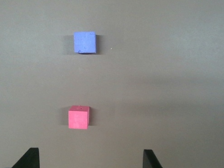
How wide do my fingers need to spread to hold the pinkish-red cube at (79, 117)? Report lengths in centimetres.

Something like 6.6 cm.

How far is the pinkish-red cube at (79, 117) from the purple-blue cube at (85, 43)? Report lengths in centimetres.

Close to 22.6 cm.

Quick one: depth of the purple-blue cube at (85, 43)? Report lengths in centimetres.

Roughly 51.2 cm.

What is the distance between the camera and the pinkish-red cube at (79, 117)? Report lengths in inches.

Close to 21.8 in.

